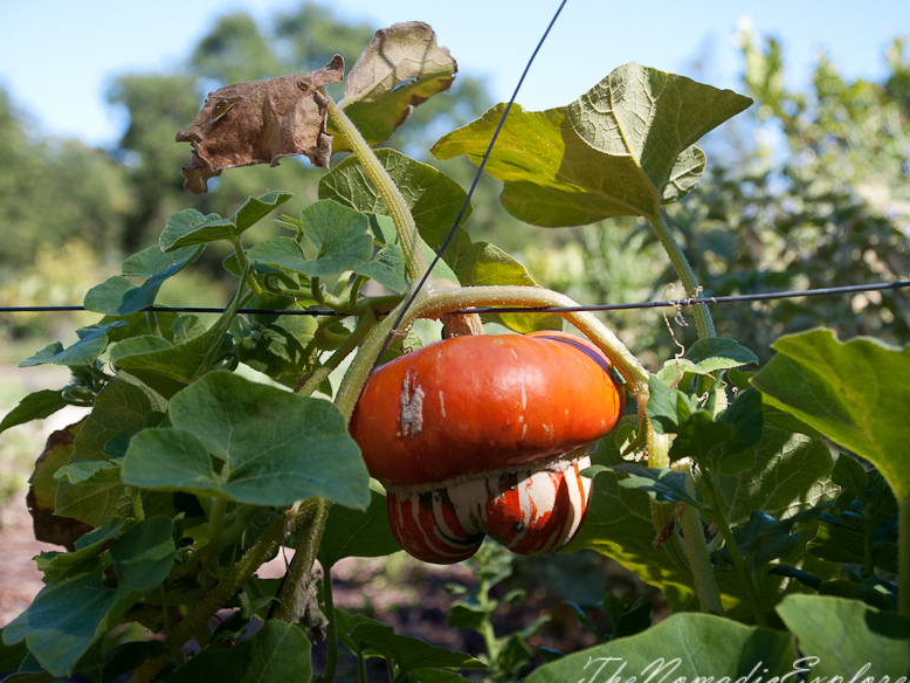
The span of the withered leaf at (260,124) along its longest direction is 5 in.
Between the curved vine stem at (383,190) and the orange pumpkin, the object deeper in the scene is the curved vine stem.
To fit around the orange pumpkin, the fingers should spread 7 in.
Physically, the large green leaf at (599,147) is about 11 in in length.
